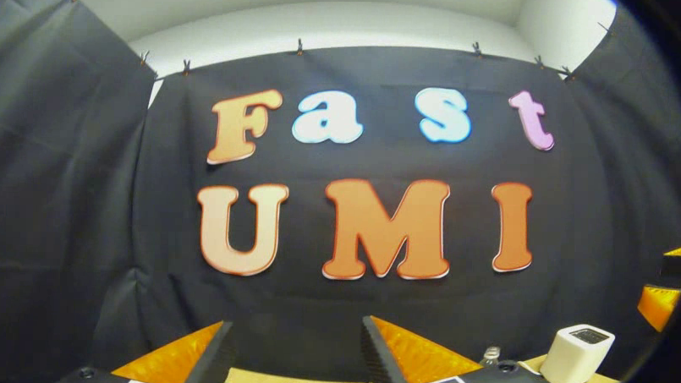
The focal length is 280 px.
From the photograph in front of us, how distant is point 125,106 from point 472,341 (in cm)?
157.6

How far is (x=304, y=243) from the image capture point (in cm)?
71.1

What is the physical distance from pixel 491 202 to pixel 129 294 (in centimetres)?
114.1

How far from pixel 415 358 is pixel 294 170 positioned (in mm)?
737

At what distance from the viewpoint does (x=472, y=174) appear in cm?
72.3

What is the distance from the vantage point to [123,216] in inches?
26.51

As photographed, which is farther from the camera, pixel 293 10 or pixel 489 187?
pixel 293 10

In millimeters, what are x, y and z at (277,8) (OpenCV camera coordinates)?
(-575, -2357, 2296)

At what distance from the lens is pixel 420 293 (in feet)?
2.118

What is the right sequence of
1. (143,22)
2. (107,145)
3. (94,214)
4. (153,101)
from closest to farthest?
(94,214), (107,145), (153,101), (143,22)

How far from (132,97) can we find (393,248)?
1.245m

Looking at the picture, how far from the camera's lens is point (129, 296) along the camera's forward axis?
57.8 cm

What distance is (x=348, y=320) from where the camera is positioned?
64.7 centimetres

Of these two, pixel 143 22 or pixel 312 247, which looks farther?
pixel 143 22

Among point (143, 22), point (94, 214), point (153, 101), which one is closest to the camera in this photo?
point (94, 214)

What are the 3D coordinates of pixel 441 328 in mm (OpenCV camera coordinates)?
(299, 418, 617)

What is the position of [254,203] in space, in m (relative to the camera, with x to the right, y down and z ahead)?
(-0.254, 0.040, 0.761)

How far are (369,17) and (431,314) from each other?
277.4 cm

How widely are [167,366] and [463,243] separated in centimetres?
72.1

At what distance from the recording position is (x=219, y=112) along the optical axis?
945mm

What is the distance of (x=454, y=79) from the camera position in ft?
2.884

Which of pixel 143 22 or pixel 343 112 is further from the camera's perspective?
pixel 143 22

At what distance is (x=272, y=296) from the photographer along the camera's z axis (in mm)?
679
